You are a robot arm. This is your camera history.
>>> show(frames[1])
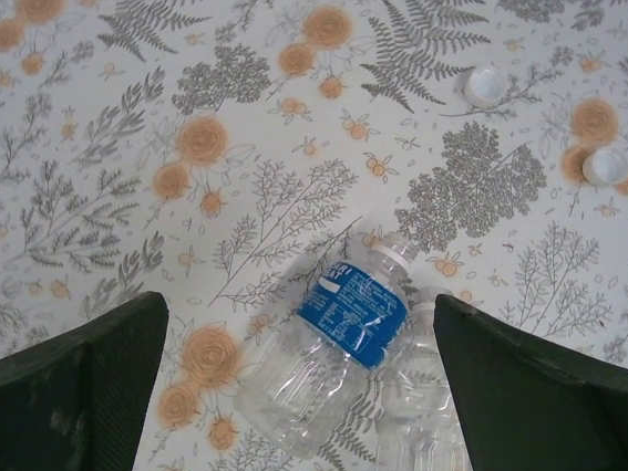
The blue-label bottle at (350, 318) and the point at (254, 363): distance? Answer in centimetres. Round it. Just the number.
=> 10
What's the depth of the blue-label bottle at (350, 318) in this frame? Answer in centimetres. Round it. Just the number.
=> 27
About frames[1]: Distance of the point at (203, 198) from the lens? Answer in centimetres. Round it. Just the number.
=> 34
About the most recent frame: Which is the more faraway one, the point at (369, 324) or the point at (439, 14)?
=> point at (439, 14)
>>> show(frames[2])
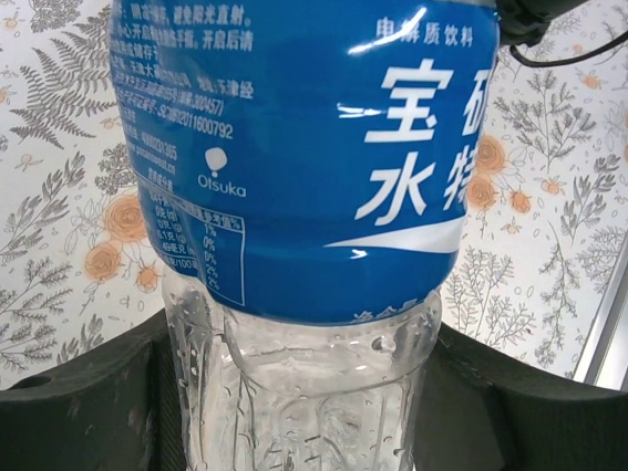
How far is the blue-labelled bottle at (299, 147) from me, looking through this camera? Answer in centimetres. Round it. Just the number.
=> 6
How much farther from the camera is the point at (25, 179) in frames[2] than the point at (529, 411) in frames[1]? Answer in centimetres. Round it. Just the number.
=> 27
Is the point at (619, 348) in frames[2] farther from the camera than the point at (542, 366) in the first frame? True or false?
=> True
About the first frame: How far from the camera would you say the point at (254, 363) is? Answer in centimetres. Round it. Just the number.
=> 32
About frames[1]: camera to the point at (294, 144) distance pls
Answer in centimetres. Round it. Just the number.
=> 36
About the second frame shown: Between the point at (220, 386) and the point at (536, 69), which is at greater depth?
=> point at (536, 69)
